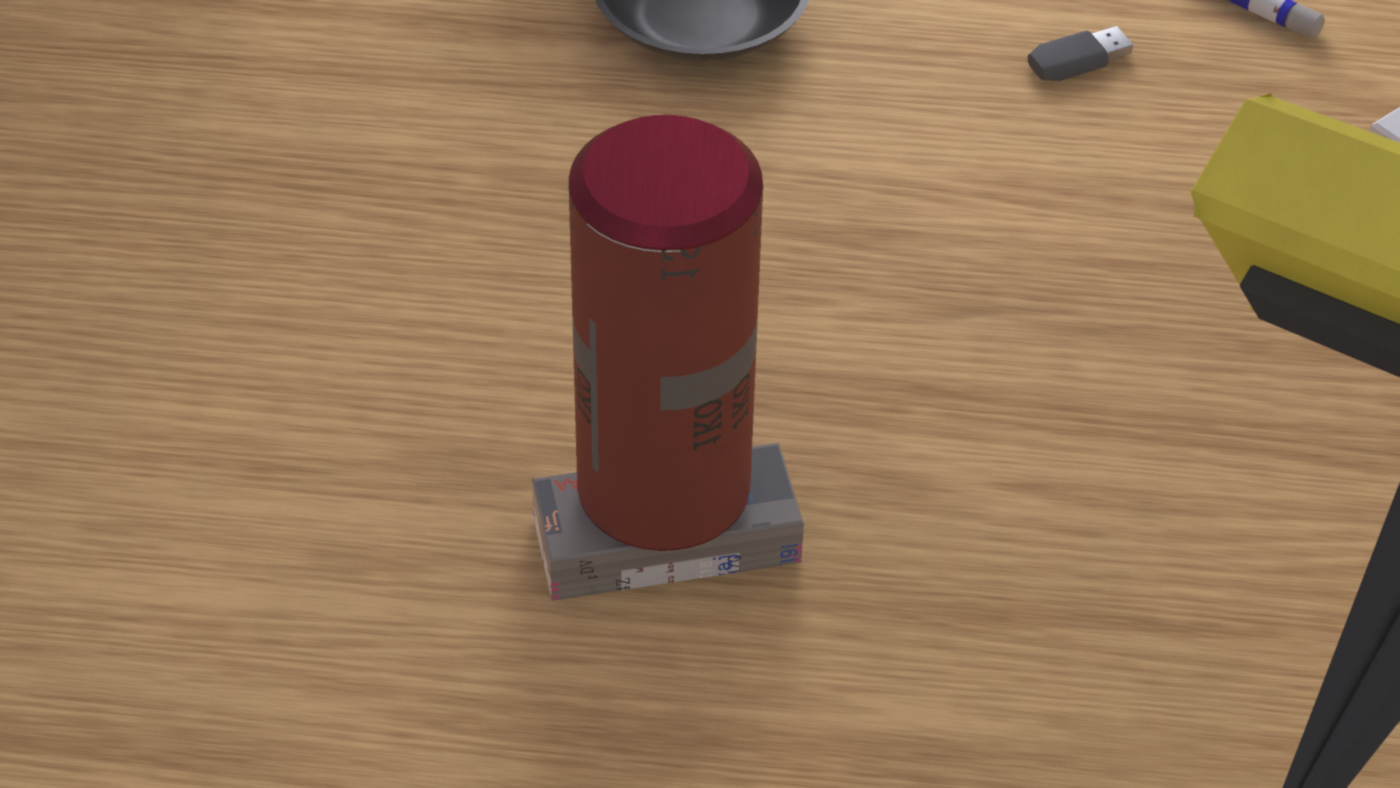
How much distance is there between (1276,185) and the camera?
22.15 inches

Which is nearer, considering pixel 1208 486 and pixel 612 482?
pixel 612 482

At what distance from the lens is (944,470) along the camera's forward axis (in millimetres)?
870

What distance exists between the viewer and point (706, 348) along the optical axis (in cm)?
75.4

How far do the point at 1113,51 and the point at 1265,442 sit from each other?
0.626ft

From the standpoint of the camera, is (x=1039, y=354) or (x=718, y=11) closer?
(x=1039, y=354)

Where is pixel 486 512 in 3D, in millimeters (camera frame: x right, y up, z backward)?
(-67, -37, -855)

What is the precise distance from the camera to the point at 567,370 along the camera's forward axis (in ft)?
2.944

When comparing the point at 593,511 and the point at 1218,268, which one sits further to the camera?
the point at 1218,268

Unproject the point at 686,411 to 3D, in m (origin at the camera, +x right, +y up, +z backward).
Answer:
(-0.004, -0.005, -0.770)

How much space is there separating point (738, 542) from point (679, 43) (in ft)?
0.821

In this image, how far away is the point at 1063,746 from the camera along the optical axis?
2.614 ft

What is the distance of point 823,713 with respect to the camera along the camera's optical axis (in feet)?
2.637

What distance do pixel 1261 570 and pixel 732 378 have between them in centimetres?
19.0

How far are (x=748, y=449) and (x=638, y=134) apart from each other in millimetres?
112

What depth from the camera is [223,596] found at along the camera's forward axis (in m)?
0.831

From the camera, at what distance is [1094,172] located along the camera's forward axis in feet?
3.173
